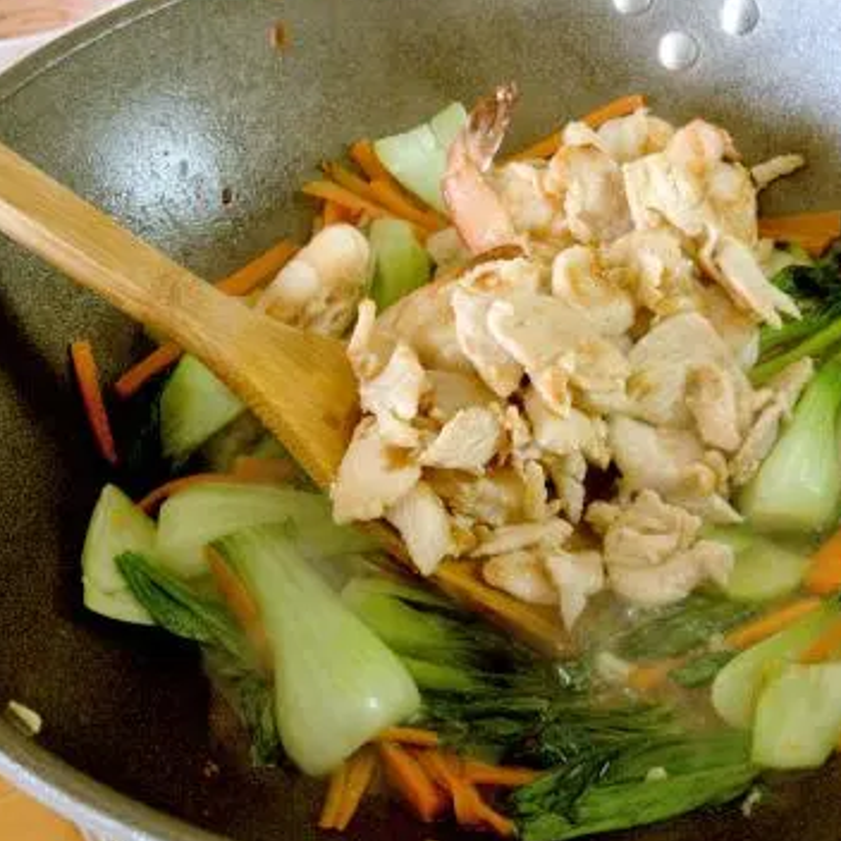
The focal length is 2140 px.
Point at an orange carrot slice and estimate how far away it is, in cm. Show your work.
Position in the image: (591, 120)
Edge pixels: (517, 161), (643, 96)
Apparent size = sqrt((643 - 517)^2 + (161 - 96)^2) = 142 px
Real size: about 4.0 cm
Depth = focal length * real size / apparent size = 2140 * 4.0 / 142 = 60.3 cm
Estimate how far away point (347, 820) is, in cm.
46.7
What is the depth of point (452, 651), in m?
0.502
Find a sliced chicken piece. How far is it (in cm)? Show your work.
Position in the image: (555, 347)
Edge pixels: (493, 307), (619, 388)
Apparent size = sqrt((619 - 493)^2 + (388 - 307)^2) = 150 px
Real size: about 3.6 cm
Depth = focal length * real size / apparent size = 2140 * 3.6 / 150 = 51.4 cm
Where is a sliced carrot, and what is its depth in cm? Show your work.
Position in the image: (225, 285)
Edge pixels: (118, 393), (292, 242)
Apparent size = sqrt((292 - 118)^2 + (393 - 242)^2) = 230 px
Real size: about 6.2 cm
Depth = focal length * real size / apparent size = 2140 * 6.2 / 230 = 57.7 cm
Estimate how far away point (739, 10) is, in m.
0.587
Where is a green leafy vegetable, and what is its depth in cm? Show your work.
Position in the image: (634, 787)
Edge pixels: (514, 815), (749, 760)
Apparent size = sqrt((749 - 514)^2 + (815 - 760)^2) = 241 px
Real size: about 5.3 cm
Depth = focal length * real size / apparent size = 2140 * 5.3 / 241 = 47.1 cm
